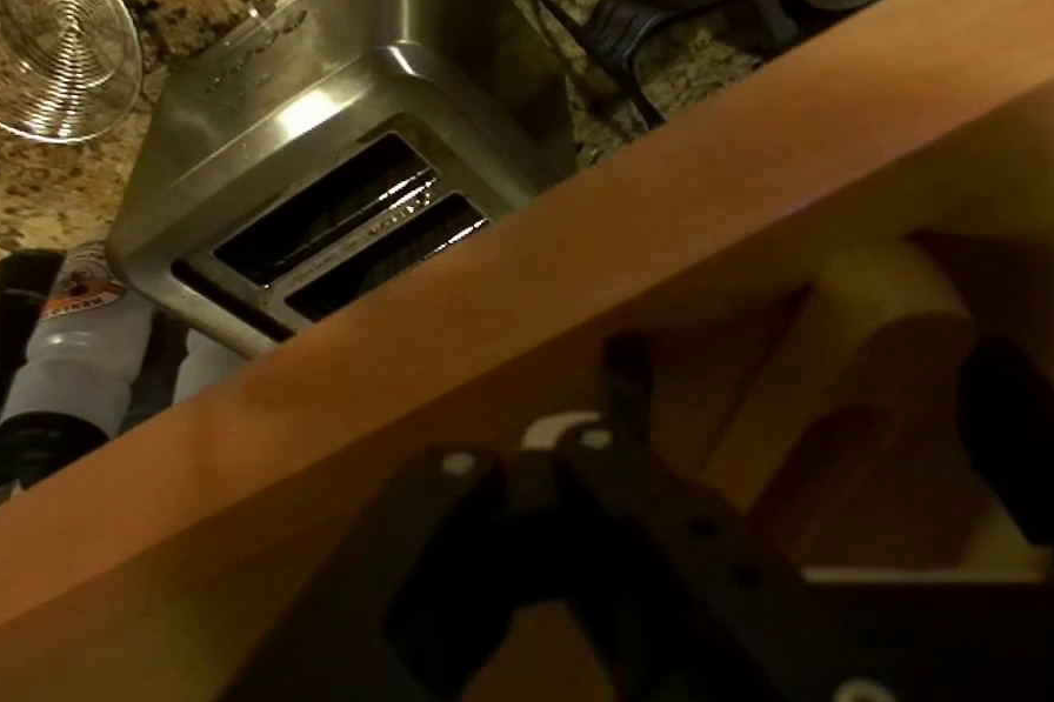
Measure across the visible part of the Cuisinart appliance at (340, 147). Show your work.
True size ≈ 30.6 cm
Opposite edges: (149, 297), (518, 9)
Size in the image = √((518 − 149)² + (297 − 9)²) = 468 px
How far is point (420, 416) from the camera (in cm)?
16.6
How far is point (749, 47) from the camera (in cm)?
66.4
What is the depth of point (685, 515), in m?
0.098
